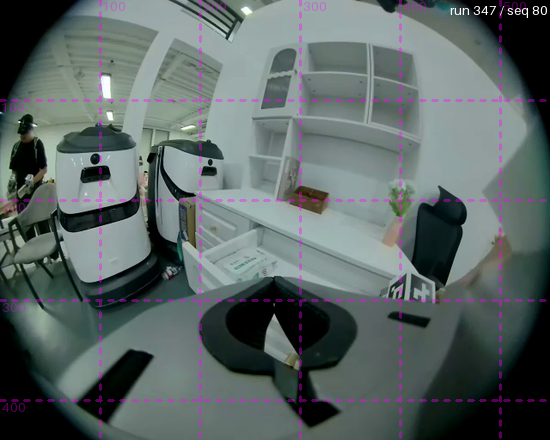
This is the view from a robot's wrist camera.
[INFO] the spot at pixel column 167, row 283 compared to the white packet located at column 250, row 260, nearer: the white packet located at column 250, row 260
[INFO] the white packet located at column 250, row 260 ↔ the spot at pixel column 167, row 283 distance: 99.3 cm
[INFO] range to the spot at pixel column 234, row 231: 51.5 cm
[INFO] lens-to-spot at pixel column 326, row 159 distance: 81.5 cm
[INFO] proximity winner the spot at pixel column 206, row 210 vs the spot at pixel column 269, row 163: the spot at pixel column 206, row 210
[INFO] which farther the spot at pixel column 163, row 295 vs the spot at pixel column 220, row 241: the spot at pixel column 163, row 295
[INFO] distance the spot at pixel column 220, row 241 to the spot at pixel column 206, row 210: 16.9 cm
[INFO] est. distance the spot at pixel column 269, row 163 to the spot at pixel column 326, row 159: 44.8 cm
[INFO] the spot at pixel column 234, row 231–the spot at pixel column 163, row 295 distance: 85.0 cm
